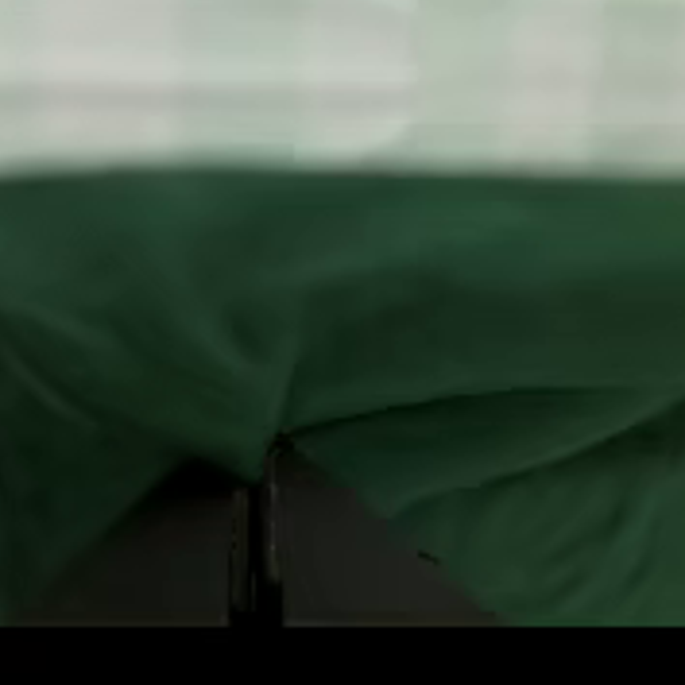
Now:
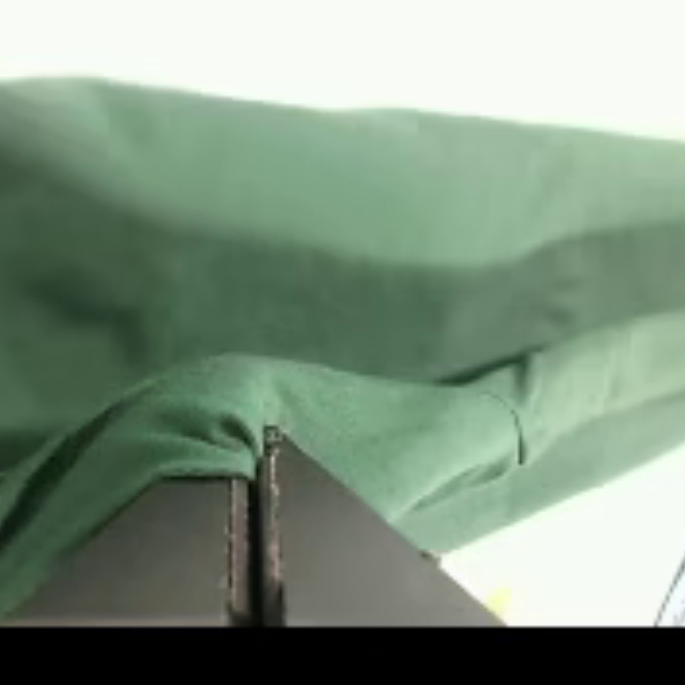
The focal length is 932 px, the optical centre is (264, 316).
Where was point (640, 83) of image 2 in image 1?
out of view
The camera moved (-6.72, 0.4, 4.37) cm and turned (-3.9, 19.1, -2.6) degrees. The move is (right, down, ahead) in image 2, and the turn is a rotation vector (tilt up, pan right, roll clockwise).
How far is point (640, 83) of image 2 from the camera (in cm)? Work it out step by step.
In image 1: out of view, so can't triangulate
Depth by eye ≈ 38.8 cm
